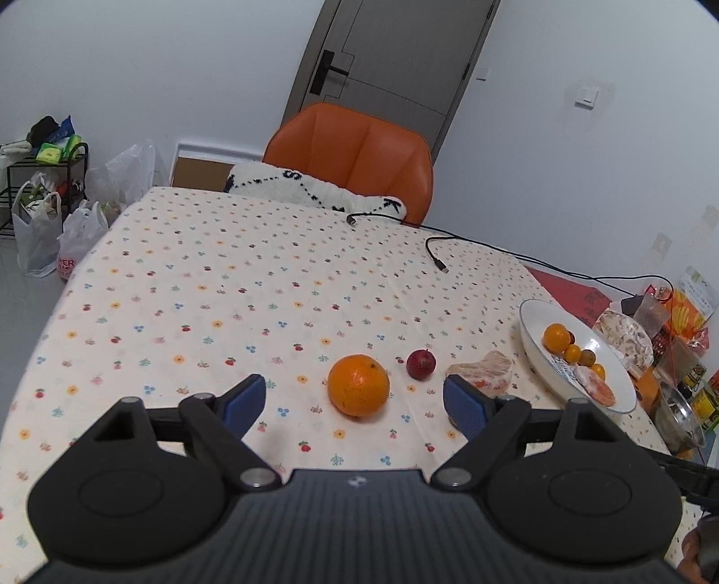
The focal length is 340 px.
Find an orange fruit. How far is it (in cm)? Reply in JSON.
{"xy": [358, 384], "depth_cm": 20.8}
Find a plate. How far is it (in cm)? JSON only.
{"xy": [538, 315], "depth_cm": 40.9}
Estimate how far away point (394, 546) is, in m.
0.042
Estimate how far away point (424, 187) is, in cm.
85.9
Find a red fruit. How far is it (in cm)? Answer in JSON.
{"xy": [420, 364], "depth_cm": 26.8}
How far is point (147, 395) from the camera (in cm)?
17.3
